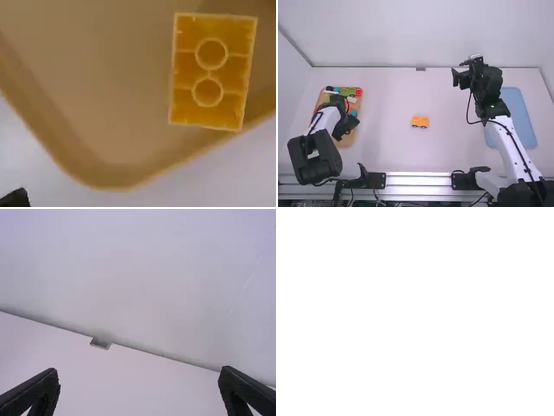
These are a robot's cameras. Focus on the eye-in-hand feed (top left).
distance from the wooden tray @ [114, 177] to the upturned yellow block @ [210, 72]? No need to be exact.

3 in

distance from the spot at [271, 181] to the spot at [129, 171]? No need to be exact.

3 in

distance from the spot at [138, 1] to the spot at [67, 170]?
A. 6 in
B. 9 in
C. 4 in

C

distance from the spot at [251, 201] to the spot at [35, 122]?
A. 3 in
B. 5 in

B

I want to know how far the wooden tray @ [114, 177] is from the camera.
A. 2 in
B. 4 in
C. 7 in
D. 1 in

C

